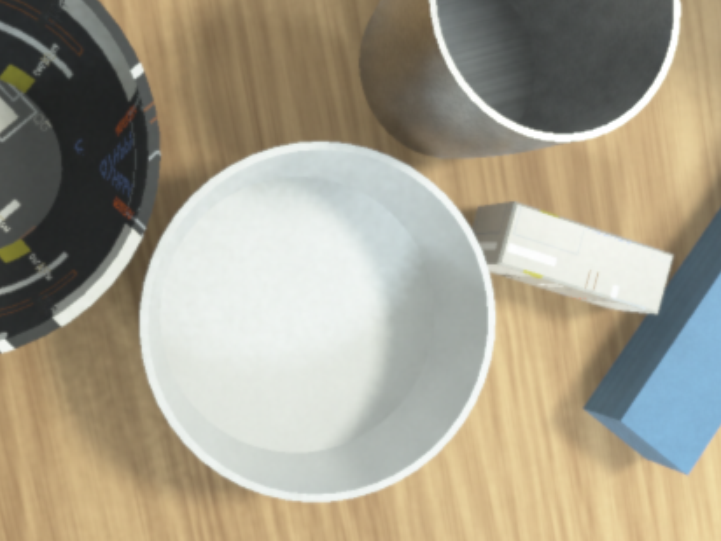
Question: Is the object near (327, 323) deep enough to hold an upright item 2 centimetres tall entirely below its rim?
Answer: yep

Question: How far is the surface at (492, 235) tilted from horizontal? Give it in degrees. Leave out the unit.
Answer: 90

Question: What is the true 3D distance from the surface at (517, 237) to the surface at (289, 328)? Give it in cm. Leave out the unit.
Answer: 7

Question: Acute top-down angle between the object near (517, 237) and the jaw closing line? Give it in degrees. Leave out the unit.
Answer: 18

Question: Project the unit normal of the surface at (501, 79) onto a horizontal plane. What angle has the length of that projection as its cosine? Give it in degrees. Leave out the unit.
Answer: 90

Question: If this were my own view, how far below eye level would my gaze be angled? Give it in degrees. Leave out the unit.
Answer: 76

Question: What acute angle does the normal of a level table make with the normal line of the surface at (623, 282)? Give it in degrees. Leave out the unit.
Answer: 0

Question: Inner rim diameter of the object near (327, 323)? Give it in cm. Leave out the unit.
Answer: 8

